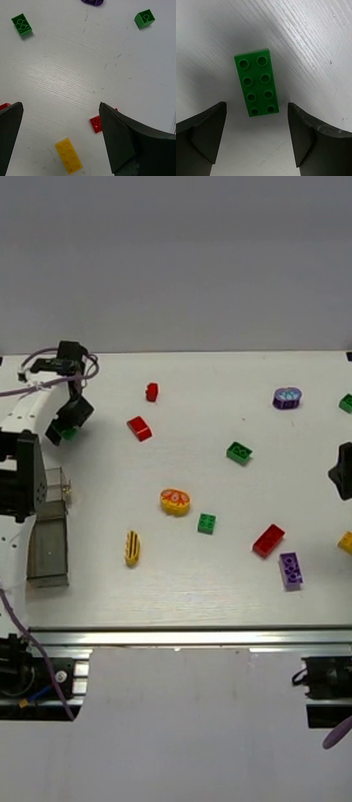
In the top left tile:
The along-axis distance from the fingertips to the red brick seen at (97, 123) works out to 2.3 inches.
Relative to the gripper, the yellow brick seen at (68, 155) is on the right.
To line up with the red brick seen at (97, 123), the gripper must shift right.
